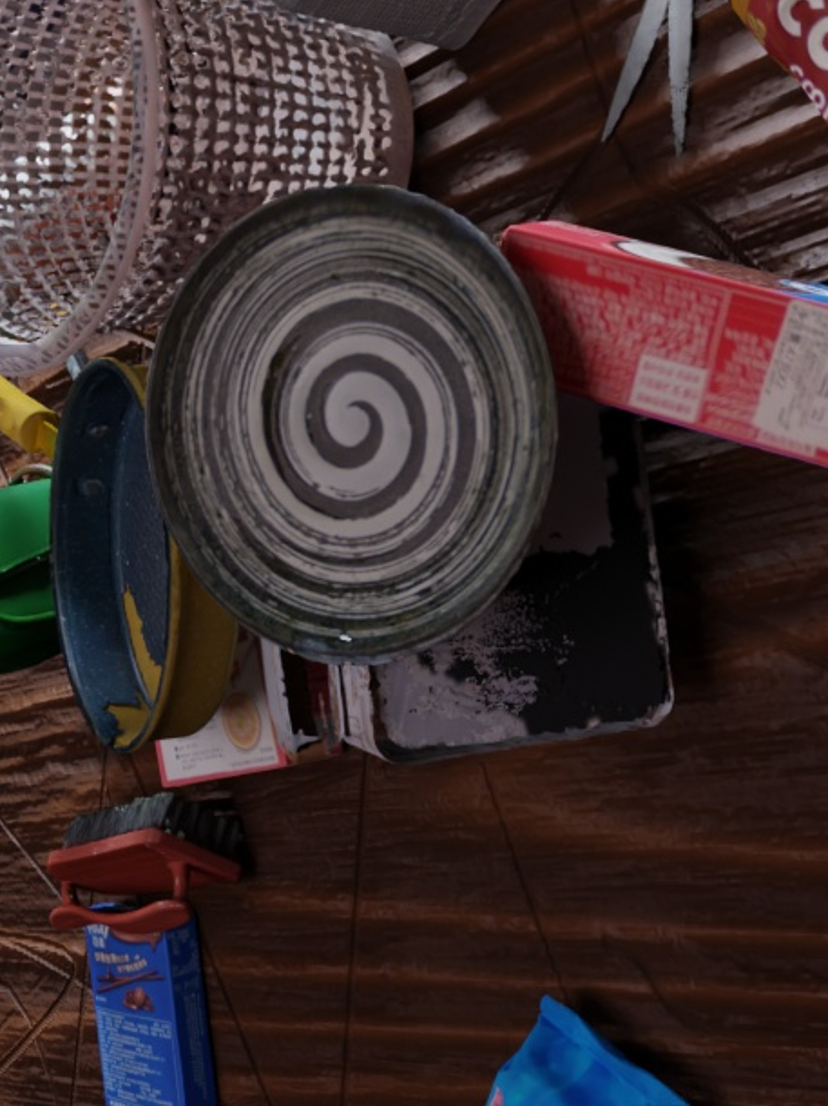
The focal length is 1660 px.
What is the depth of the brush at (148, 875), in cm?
95.7
